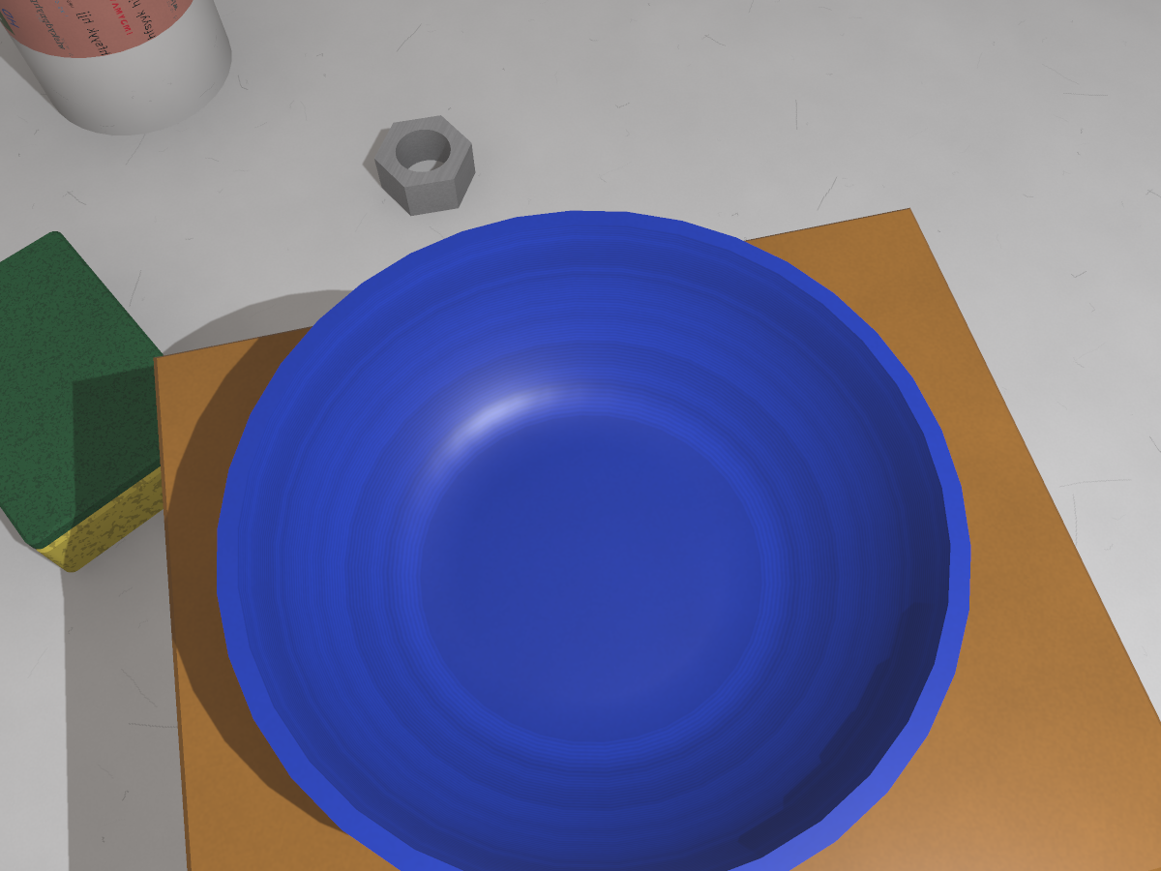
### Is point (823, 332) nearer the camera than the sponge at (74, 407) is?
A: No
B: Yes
B: Yes

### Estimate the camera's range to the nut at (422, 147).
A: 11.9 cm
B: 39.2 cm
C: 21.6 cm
B: 39.2 cm

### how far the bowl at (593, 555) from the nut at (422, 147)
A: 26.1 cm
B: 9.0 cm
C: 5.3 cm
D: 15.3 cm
A: 26.1 cm

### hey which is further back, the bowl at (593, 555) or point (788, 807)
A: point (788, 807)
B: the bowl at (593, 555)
B: the bowl at (593, 555)

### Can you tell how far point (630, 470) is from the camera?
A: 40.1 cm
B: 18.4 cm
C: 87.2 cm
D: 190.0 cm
B: 18.4 cm

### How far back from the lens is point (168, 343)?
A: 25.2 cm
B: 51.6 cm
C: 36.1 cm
C: 36.1 cm

